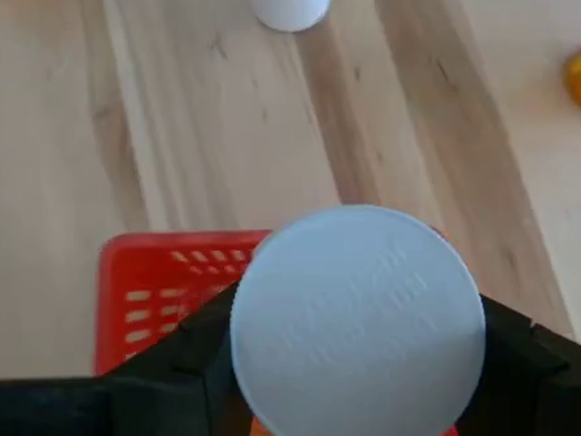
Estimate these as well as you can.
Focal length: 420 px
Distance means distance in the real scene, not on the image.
Straight-line distance, point 333,239 to point 422,400: 3.1 cm.
The estimated distance from point 292,257 to point 11,97 is 19.9 cm.
The camera is separated from point 11,97 by 20.5 cm.
Relative to the camera, point 560,69 sits at a depth of 20.3 cm.
Looking through the camera, point 422,400 is about 7.0 cm away.
The camera sees point 333,239 at a depth of 7.4 cm.
The straight-line distance between point 323,366 and point 496,373 is 2.9 cm.
The distance between the lens and point 323,366 is 7.1 cm.
